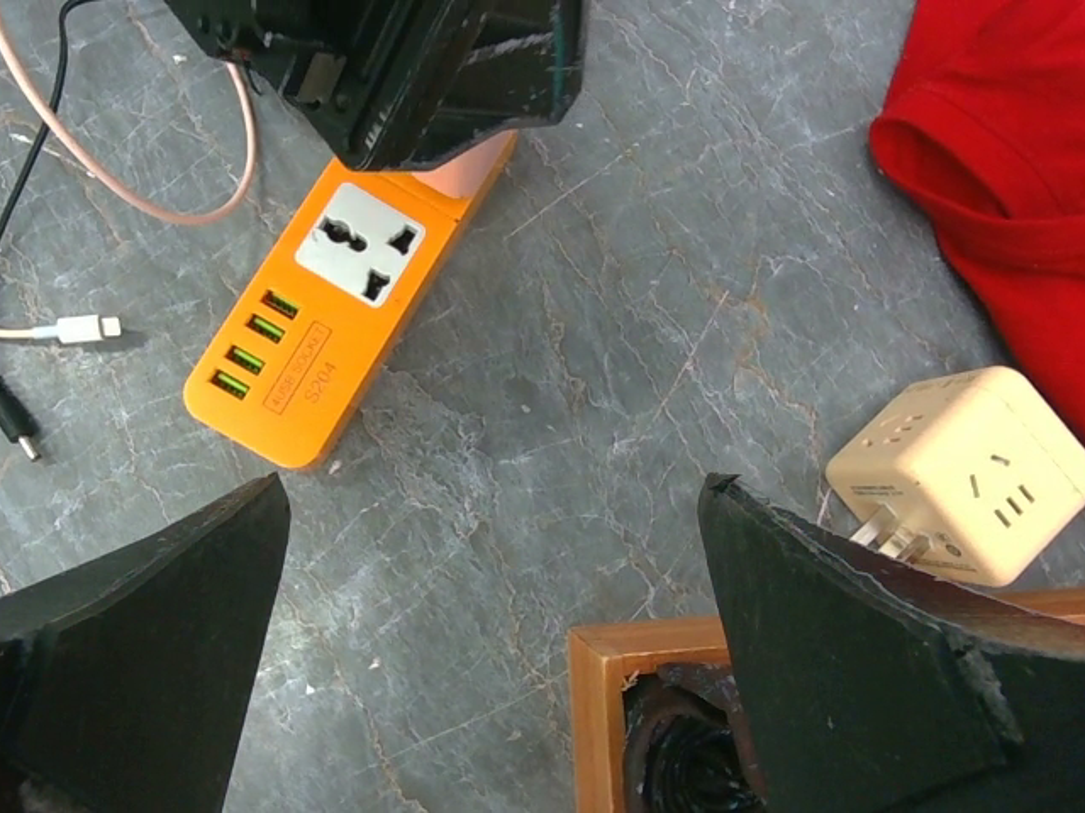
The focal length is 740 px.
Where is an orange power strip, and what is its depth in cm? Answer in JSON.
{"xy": [294, 398], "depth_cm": 24.0}
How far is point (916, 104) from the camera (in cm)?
29.3
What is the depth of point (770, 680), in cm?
11.2
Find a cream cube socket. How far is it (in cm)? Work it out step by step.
Position in the image: (963, 475)
Edge pixels: (887, 403), (1036, 558)
Apparent size = √((1036 - 887)² + (558 - 403)²) = 215 px
True size ≈ 7.3 cm
Depth = focal length × true size / apparent size = 740 × 7.3 / 215 = 25.1 cm
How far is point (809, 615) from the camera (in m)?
0.097
